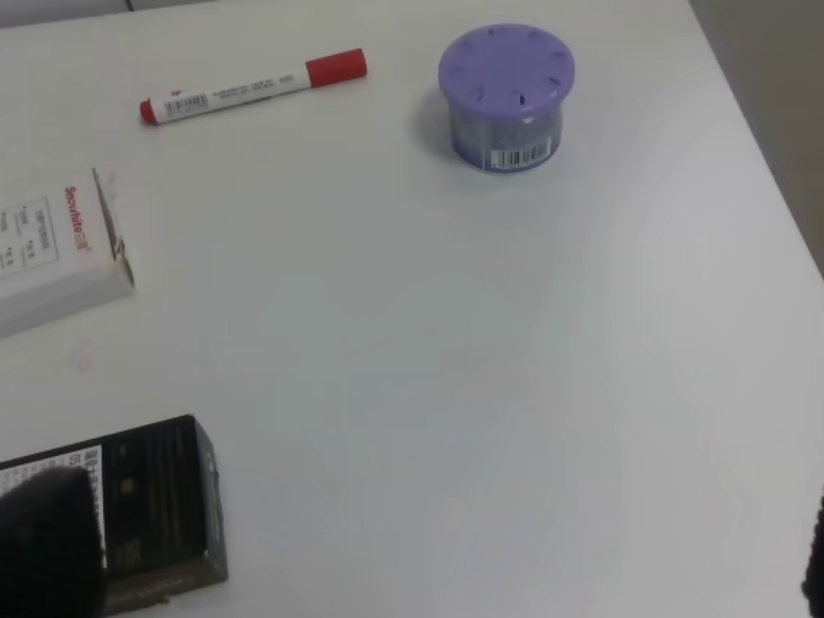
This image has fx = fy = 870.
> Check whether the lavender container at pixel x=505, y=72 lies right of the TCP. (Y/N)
Y
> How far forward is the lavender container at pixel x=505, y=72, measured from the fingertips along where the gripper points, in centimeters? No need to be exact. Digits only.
39
